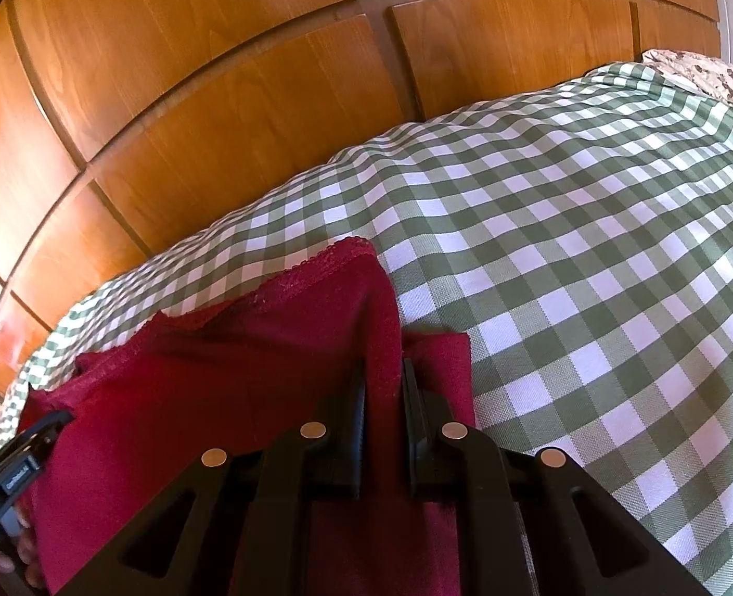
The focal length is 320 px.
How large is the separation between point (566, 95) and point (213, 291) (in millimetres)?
359

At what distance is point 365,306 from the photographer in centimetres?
13.7

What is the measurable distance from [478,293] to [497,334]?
0.022m

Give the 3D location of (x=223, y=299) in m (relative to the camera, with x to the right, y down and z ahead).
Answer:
(-0.087, 0.001, 0.183)

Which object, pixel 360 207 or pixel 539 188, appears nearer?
pixel 539 188

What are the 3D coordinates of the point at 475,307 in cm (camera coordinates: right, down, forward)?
(4.4, 0.4, 12.6)

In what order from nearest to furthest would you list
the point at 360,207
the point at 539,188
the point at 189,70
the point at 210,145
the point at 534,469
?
1. the point at 534,469
2. the point at 539,188
3. the point at 360,207
4. the point at 189,70
5. the point at 210,145

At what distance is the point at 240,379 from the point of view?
132mm

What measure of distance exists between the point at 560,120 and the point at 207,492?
0.299 m

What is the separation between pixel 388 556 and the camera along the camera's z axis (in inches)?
2.98

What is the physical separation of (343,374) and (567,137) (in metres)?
0.216

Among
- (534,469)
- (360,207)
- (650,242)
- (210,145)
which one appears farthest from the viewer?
(210,145)

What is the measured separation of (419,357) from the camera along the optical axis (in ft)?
0.379

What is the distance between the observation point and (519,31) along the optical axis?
0.249 metres

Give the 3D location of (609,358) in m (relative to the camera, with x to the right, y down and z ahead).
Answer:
(0.088, 0.023, 0.091)

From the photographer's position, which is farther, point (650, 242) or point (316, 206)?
point (316, 206)

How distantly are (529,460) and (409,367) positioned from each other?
52mm

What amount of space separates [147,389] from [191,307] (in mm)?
67

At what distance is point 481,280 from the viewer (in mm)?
133

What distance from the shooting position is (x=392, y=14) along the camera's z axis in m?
0.237

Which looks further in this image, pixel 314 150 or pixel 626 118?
pixel 314 150

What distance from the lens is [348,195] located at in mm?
209

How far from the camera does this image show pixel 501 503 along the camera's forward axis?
51 mm
